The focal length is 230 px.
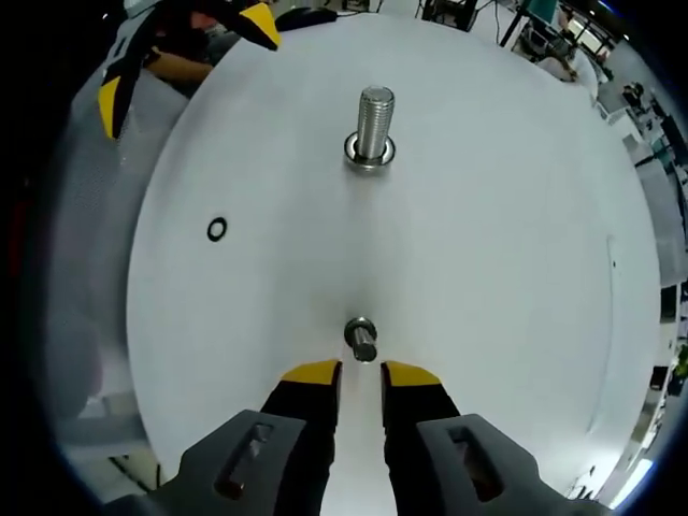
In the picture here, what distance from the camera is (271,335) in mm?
136

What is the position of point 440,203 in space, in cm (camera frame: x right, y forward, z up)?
(6.4, 15.5, 4.3)

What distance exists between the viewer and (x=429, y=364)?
135 millimetres

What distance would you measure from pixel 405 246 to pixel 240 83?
0.261m

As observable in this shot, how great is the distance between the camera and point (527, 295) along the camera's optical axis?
0.472 ft

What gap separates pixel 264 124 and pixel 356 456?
28.0cm

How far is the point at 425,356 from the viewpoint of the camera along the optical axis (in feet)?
0.445

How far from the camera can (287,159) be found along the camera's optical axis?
15.9 cm

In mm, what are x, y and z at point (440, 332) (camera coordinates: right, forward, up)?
(58, 139, -46)

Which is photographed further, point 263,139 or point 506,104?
point 506,104

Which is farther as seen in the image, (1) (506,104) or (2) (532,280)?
(1) (506,104)

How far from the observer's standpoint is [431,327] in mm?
139

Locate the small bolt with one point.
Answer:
(360, 337)

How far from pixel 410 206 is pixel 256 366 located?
0.152 metres

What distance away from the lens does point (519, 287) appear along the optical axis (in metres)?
0.145

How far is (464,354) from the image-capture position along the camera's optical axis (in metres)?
0.136

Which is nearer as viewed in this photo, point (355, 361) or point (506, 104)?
point (355, 361)

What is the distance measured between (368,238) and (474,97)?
219mm
